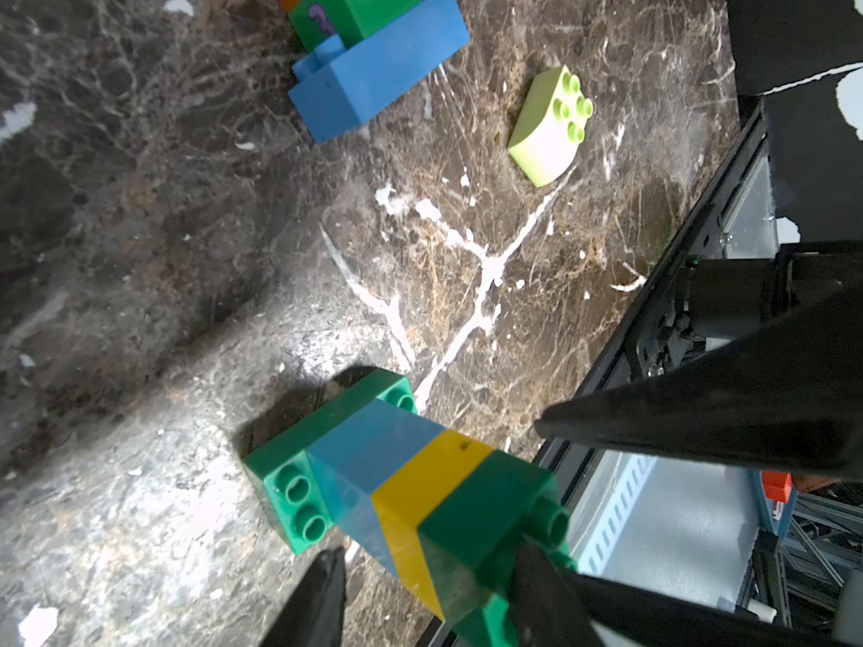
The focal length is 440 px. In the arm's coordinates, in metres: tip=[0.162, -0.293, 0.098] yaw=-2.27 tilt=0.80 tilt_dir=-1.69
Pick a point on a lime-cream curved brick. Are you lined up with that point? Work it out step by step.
Lime-cream curved brick: pixel (552, 124)
Where the gripper would land, going straight down: (290, 470)
Gap right in the picture ~ 0.144 m
Gap up in the picture ~ 0.134 m
Picture right, in the arm's axes = (cos(yaw), sin(yaw)) = (cos(-2.27), sin(-2.27)) = (-0.644, -0.765)
Picture up, in the arm's axes = (-sin(yaw), cos(yaw)) = (0.765, -0.644)
Move = gap right * picture right + gap up * picture up = 0.144 * (-0.644, -0.765) + 0.134 * (0.765, -0.644) = (0.010, -0.196) m
Target = tip + move = (0.162, -0.293) + (0.010, -0.196) = (0.172, -0.489) m
Length of the move = sqrt(0.010**2 + (-0.196)**2) = 0.196 m
Lined up (within 0.02 m)? 0.196 >= 0.02, so no
